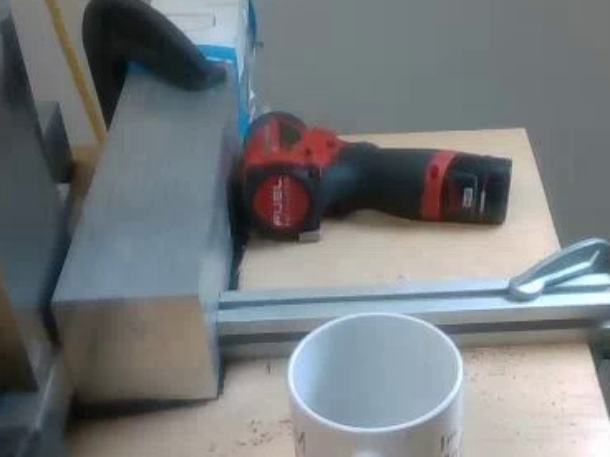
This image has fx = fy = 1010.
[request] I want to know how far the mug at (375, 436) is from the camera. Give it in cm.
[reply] 42.6
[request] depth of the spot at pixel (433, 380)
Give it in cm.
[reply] 48.8
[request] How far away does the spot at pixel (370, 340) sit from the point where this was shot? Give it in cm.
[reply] 49.9
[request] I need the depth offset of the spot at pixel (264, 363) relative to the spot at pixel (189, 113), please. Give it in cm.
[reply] -10.3
